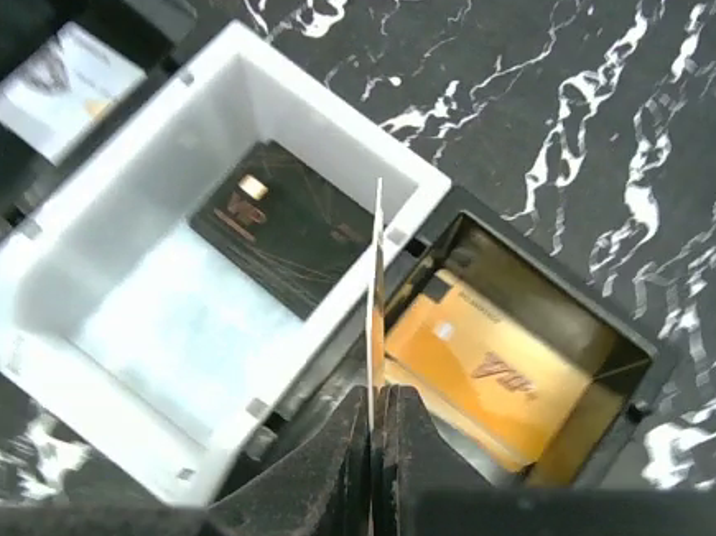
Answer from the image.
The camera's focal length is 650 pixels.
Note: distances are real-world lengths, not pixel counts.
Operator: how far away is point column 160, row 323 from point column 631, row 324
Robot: around 22.4 centimetres
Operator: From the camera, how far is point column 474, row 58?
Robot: around 38.6 centimetres
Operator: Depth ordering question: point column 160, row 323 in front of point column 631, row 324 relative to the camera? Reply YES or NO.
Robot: NO
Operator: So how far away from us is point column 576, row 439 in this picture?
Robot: around 27.3 centimetres
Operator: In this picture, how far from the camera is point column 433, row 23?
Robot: around 39.3 centimetres
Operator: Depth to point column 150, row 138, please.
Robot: around 28.2 centimetres
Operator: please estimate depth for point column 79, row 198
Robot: around 27.1 centimetres
